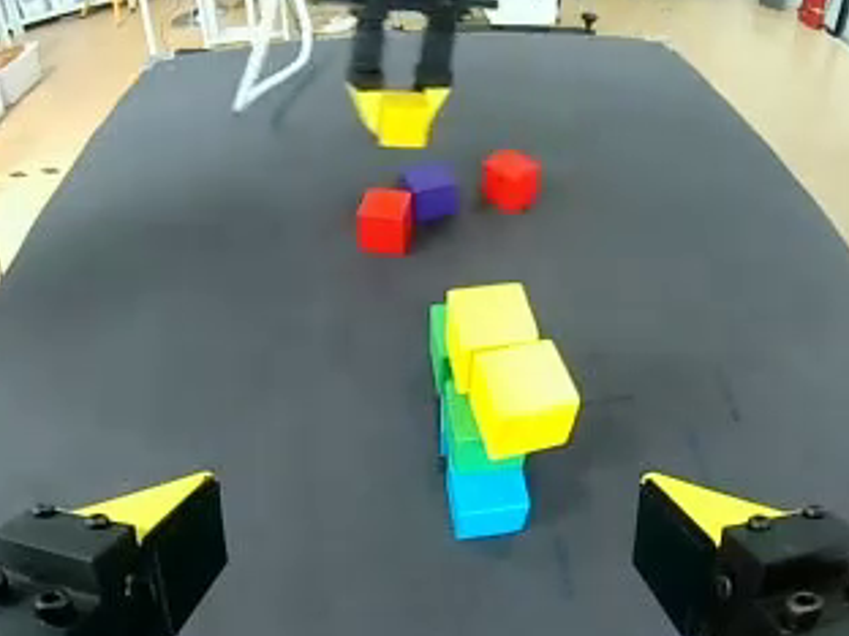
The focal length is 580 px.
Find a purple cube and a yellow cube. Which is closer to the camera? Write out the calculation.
Purple cube: pixel (436, 191), depth: about 38.4 cm
Yellow cube: pixel (526, 398), depth: about 19.2 cm
Comparison: 19.2 < 38.4
Closer to the camera: yellow cube
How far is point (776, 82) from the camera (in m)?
2.54
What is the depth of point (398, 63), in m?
0.61
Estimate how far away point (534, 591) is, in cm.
22.0
